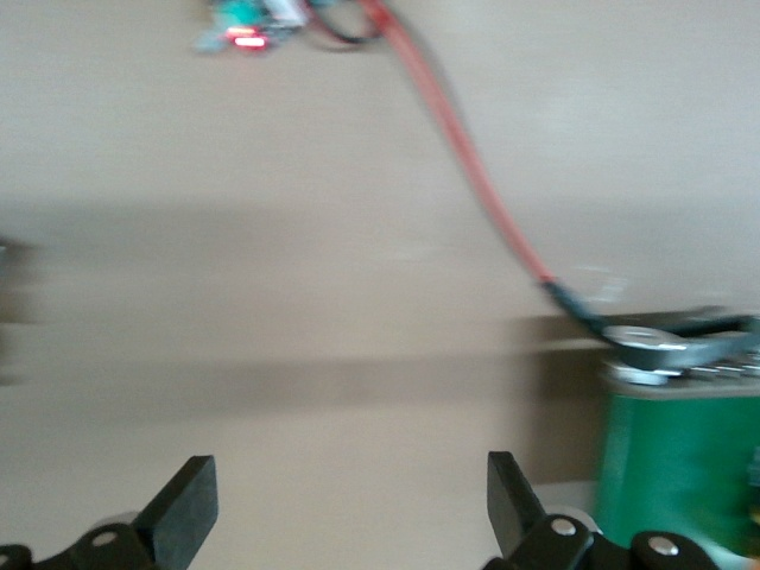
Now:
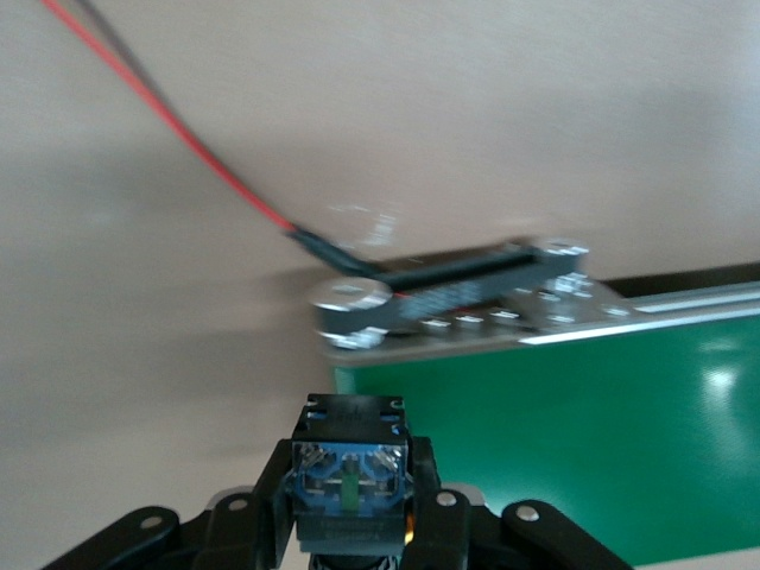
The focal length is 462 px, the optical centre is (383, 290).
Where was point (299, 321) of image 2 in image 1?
[527, 358]
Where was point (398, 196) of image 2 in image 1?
[631, 263]
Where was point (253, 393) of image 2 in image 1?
[471, 425]
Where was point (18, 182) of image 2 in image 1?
[343, 217]
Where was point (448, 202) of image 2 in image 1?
[666, 272]
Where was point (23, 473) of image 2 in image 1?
[245, 486]
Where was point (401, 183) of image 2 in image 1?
[636, 253]
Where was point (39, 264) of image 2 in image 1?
[333, 288]
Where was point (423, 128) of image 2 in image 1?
[661, 212]
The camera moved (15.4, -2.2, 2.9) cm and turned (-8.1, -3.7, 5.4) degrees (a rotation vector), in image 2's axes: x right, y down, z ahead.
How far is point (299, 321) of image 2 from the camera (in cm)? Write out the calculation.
In image 1: (527, 358)
Lens distortion: small
Corrected for the turn = (527, 358) rotated by (8.1, 3.7, -5.4) degrees = (562, 278)
Parallax in x = 562 − 299 = 263 px
Pixels from centre = 562 − 383 = 179 px
Depth = (focal length × move right − pixels from centre × move ahead) / parallax = (462 × 15.4 − 179 × 2.9) / 263 = (7114.8 − 519.1) / 263 = 6595.7 / 263 = 25.1 cm
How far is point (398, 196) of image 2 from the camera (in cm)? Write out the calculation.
In image 1: (631, 263)
Lens distortion: small
Corrected for the turn = (631, 263) rotated by (8.1, 3.7, -5.4) degrees = (670, 168)
Parallax in x = 670 − 398 = 272 px
Pixels from centre = 670 − 383 = 287 px
Depth = (focal length × move right − pixels from centre × move ahead) / parallax = (462 × 15.4 − 287 × 2.9) / 272 = (7114.8 − 832.3) / 272 = 6282.5 / 272 = 23.1 cm
